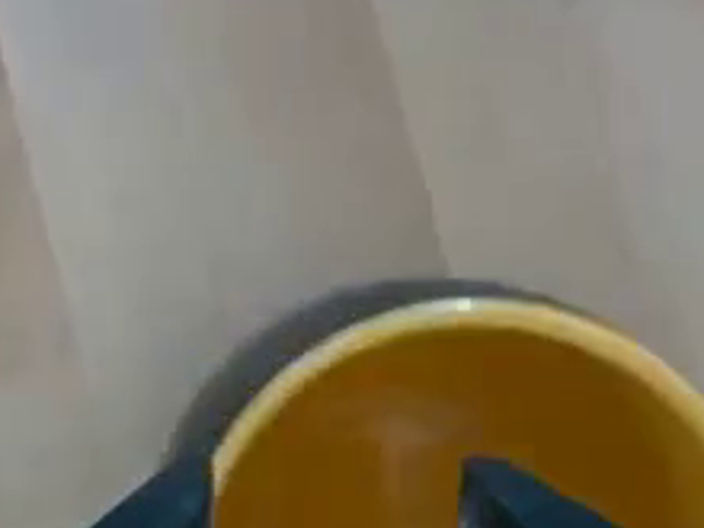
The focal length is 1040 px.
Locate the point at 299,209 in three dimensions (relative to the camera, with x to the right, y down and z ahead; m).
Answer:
(-0.014, -0.013, 0.258)

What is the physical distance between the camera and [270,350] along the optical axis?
25.3 cm

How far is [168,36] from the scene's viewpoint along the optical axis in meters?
0.261

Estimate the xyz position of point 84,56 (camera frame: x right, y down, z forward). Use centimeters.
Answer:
(-6.8, -5.2, 25.9)

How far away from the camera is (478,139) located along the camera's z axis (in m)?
0.264

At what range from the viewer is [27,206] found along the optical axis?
25.3cm

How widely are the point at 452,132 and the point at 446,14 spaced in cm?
3.0

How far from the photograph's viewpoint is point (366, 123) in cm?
26.2

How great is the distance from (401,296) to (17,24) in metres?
0.119

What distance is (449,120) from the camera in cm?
26.4

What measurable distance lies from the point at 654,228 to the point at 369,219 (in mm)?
70

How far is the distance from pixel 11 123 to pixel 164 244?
0.050 metres

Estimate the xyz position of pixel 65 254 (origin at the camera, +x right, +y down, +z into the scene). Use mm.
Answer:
(-71, -2, 252)

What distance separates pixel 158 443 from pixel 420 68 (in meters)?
0.114

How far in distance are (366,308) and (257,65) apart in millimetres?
67

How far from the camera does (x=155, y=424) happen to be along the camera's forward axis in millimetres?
248

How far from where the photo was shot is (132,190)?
0.255 meters

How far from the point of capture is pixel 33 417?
24.6cm
